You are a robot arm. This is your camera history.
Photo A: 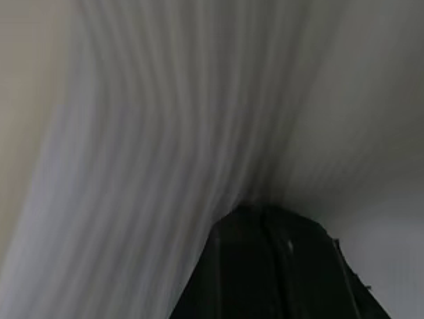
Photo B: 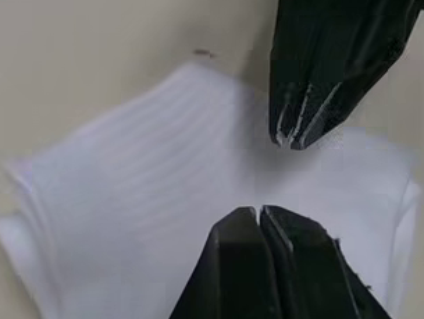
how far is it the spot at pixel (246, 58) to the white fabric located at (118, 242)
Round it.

10 cm

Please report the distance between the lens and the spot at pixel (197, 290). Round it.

7 cm

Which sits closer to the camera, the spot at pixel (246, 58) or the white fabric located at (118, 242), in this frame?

the white fabric located at (118, 242)

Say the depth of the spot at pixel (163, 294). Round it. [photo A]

8 cm

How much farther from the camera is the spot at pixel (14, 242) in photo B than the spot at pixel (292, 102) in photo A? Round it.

7 cm

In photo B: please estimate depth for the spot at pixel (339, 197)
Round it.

17 cm

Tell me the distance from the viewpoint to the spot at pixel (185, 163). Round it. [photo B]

17 cm

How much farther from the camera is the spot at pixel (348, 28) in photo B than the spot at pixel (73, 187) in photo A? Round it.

5 cm

